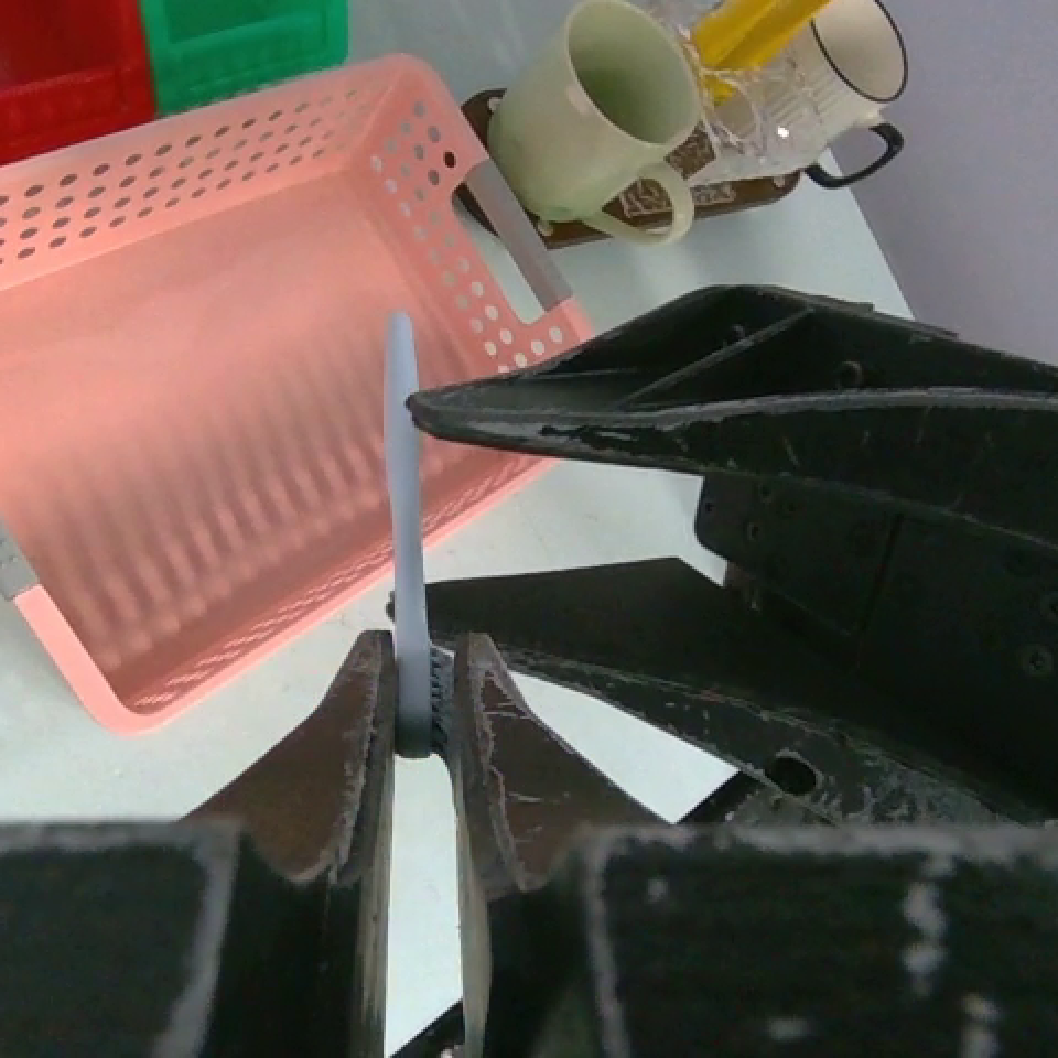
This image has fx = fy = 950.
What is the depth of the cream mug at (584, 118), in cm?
51.3
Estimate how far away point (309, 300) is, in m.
0.498
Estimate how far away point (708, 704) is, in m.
0.167
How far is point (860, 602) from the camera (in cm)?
18.1
